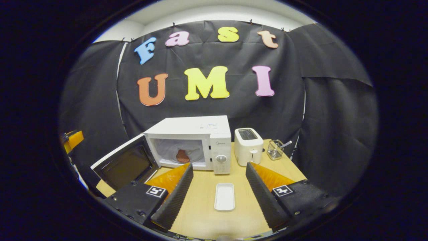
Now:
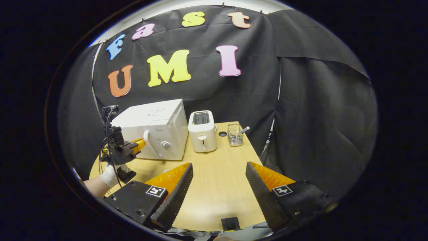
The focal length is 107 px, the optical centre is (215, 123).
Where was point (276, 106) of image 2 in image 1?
[301, 124]
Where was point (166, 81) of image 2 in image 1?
[205, 96]
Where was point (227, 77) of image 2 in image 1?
[263, 97]
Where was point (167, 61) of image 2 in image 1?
[206, 76]
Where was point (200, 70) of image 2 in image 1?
[238, 89]
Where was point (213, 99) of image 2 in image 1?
[249, 117]
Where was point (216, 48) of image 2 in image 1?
[252, 68]
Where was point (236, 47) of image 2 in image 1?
[269, 68]
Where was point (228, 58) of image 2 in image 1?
[263, 78]
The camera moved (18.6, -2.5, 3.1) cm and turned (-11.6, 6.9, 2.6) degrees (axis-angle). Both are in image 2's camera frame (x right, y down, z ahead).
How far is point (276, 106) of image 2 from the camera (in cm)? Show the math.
Match in image 1: (301, 124)
Lens distortion: too large to triangulate
Depth by eye ≈ 85.2 cm
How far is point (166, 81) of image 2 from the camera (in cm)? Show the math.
Match in image 1: (205, 96)
Lens distortion: too large to triangulate
Depth by eye ≈ 71.4 cm
